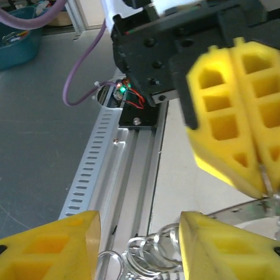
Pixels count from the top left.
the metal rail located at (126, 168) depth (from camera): 35.5 centimeters
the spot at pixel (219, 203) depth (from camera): 29.4 centimeters
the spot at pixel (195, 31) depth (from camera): 11.4 centimeters
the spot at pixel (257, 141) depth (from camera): 9.0 centimeters
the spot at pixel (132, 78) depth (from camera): 14.3 centimeters
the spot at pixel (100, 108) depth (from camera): 45.4 centimeters
